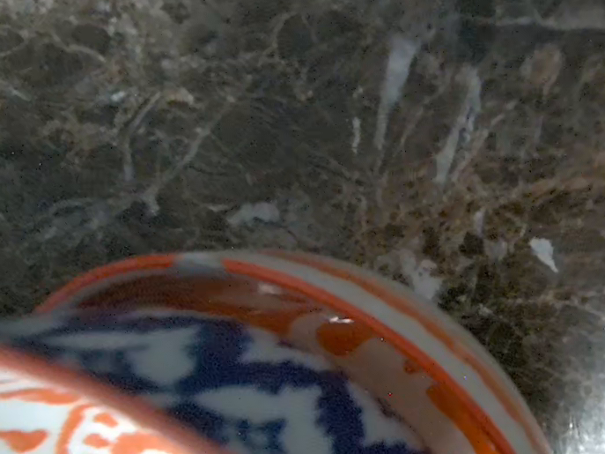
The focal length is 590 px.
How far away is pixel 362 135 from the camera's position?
0.14 metres

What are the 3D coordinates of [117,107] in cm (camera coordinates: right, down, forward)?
(-4.3, -2.7, 17.8)

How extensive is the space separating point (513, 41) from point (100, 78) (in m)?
0.11

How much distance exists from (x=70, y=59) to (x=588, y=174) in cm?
13.4

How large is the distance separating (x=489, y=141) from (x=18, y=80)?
130mm

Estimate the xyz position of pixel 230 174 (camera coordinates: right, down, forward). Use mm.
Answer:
(-15, -12, 164)

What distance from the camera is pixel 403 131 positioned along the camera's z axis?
0.14 m

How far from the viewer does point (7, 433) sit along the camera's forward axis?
0.389 ft

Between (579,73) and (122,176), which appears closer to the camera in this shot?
(579,73)

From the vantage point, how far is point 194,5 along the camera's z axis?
157 mm

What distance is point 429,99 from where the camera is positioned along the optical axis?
0.427 ft

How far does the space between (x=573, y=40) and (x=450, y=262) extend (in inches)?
2.08

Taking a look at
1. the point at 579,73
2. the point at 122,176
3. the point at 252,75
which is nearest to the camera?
the point at 579,73

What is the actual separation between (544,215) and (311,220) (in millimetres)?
59

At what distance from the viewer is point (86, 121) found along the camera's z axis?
184mm

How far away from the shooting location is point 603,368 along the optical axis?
0.396 ft

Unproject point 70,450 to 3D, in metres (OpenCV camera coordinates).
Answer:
(-0.040, 0.039, 0.124)

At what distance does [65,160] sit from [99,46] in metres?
0.03

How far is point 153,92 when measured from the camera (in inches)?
6.70

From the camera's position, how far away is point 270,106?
6.01 inches

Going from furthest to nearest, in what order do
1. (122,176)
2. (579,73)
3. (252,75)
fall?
(122,176) > (252,75) > (579,73)

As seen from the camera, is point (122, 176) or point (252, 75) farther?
point (122, 176)
